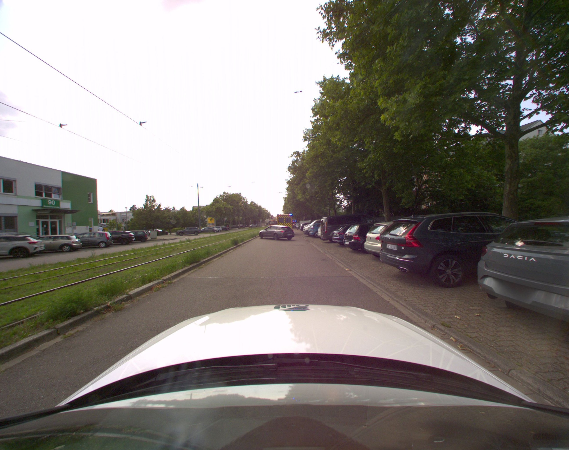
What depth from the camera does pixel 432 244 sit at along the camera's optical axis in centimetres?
479

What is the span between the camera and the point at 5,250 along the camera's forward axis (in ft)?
45.7

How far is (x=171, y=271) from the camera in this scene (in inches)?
257

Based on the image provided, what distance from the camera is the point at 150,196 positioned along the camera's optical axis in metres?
43.1

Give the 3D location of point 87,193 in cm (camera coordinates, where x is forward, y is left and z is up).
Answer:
(3256, 3069, 453)

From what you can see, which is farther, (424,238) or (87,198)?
(87,198)

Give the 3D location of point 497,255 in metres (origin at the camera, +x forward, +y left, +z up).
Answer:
(3.18, -3.12, -0.47)

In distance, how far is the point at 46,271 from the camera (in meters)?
8.10

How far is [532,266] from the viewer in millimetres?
2720

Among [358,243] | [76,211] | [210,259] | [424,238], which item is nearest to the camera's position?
[424,238]

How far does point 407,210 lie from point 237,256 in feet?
76.6

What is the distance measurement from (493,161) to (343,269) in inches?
497

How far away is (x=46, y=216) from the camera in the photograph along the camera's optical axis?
29275 mm

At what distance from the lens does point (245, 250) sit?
1271 centimetres

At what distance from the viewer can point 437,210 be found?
24.1 metres

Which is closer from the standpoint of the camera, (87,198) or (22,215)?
(22,215)

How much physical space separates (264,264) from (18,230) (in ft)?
107

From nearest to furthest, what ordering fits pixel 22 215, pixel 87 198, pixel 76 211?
pixel 22 215
pixel 76 211
pixel 87 198

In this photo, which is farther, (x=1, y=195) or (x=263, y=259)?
(x=1, y=195)

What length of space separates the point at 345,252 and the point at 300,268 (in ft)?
13.8

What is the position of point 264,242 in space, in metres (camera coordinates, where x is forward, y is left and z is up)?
(18.31, 2.08, -1.56)

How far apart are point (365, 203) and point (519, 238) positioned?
3104 cm

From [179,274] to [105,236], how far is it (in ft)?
65.6
